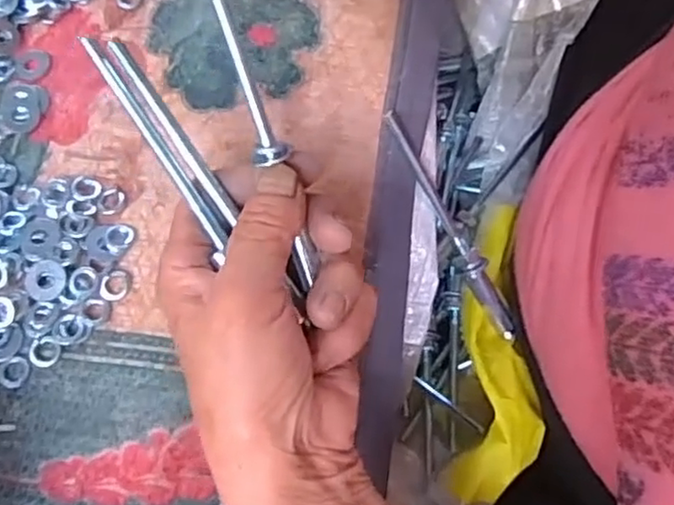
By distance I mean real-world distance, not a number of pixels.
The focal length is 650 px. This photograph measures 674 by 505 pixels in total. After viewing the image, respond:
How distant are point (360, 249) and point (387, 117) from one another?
7.2 cm

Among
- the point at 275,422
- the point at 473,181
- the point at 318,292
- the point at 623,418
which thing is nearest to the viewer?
the point at 275,422

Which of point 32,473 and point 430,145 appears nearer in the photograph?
point 32,473

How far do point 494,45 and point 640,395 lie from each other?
278 mm

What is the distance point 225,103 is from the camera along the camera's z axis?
0.312 m

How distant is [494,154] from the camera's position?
448 mm

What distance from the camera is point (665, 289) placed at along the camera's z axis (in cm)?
26.0

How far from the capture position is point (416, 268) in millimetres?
359

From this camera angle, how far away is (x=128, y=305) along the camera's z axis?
0.921ft

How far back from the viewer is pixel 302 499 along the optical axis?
21.9 cm

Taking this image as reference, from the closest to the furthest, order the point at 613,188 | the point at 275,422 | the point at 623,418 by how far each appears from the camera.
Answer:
the point at 275,422 → the point at 623,418 → the point at 613,188

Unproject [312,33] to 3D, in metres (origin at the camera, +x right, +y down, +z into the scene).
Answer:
(-0.013, -0.115, 0.340)

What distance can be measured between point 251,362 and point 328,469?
0.049 meters

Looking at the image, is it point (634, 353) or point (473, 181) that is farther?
point (473, 181)

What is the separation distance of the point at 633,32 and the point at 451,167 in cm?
14.5

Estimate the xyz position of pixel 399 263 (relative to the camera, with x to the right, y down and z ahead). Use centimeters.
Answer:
(3.1, 0.6, 33.8)

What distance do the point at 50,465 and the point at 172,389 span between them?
58 millimetres

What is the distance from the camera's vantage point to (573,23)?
0.429m

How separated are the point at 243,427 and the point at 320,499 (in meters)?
0.036

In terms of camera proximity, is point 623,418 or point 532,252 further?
point 532,252

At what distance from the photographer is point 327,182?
327 mm

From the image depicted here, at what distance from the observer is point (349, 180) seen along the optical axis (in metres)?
0.330

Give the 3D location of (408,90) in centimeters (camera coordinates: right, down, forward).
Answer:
(3.6, -8.5, 34.5)
